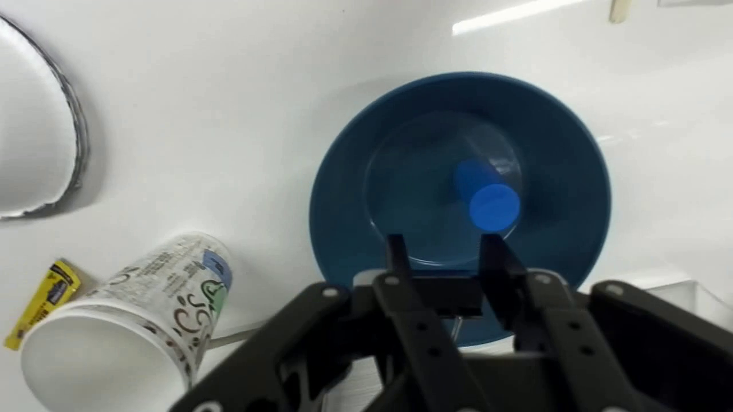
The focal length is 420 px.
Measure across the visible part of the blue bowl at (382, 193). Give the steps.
Real size ≈ 16.4 cm
Opposite edges: (315, 179), (608, 180)
Size in the image = √((608 − 315)² + (180 − 179)²) = 293 px
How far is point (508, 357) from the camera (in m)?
0.10
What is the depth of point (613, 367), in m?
0.08
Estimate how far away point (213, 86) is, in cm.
28.3
